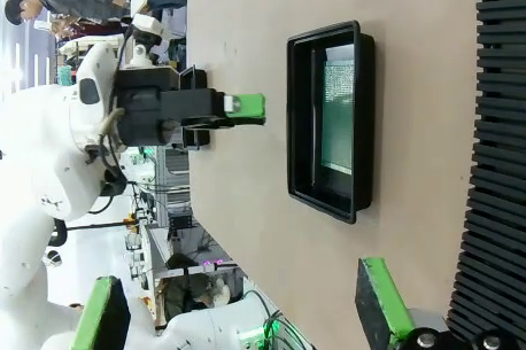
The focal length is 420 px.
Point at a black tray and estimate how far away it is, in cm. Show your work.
Pixel: (332, 57)
Edges: (331, 26), (331, 215)
Size in the image = 215 − 26 = 189 px
Actual size ≈ 19.2 cm
Depth = focal length × actual size ÷ size in the image = 420 × 19.2 ÷ 189 = 42.7 cm
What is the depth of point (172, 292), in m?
2.966
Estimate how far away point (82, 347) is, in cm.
9.6
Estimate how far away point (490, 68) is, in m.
0.240
